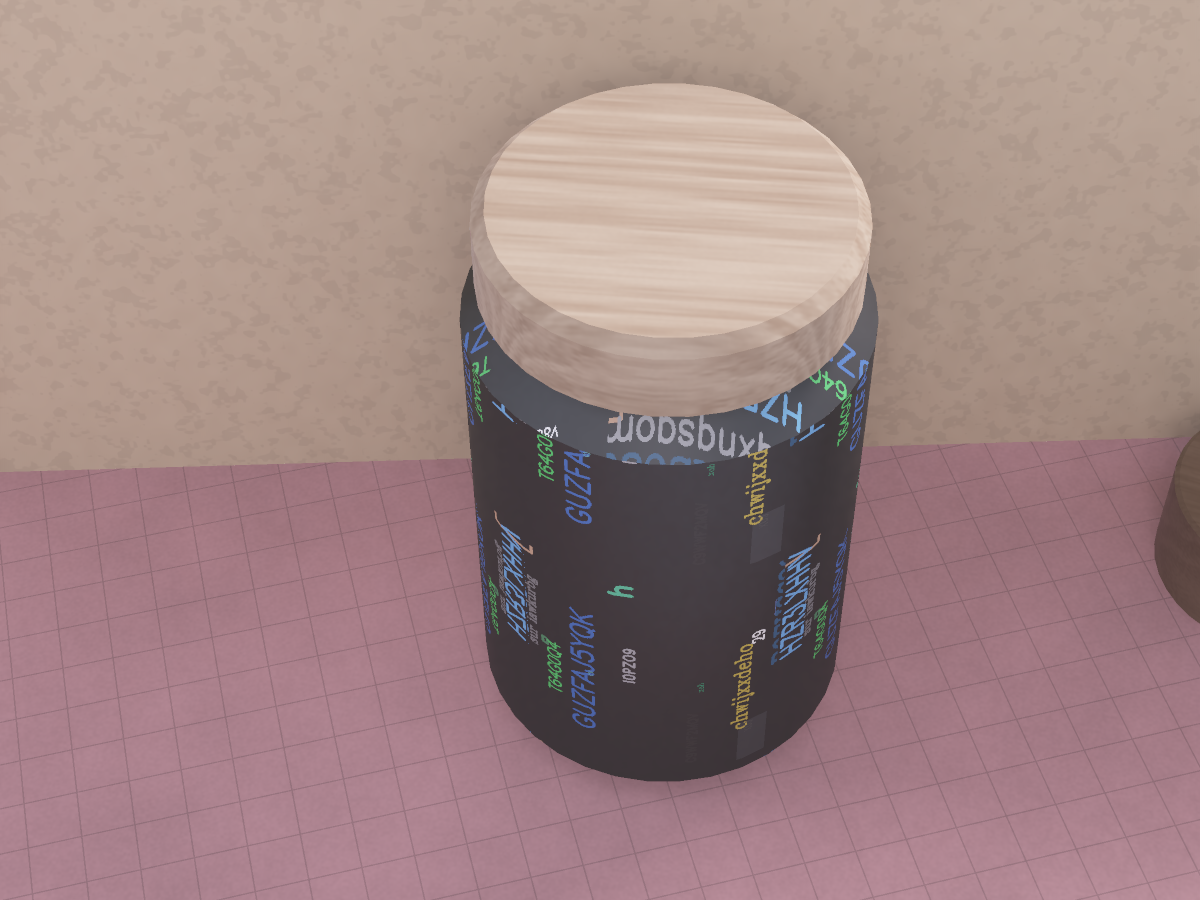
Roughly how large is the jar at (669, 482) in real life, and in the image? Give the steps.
True size: about 11.2 cm
Edge pixels: (669, 84), (669, 780)
Size in the image = 780 - 84 = 696 px
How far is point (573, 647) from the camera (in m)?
0.327
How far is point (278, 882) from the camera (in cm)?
34.4
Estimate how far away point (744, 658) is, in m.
0.327
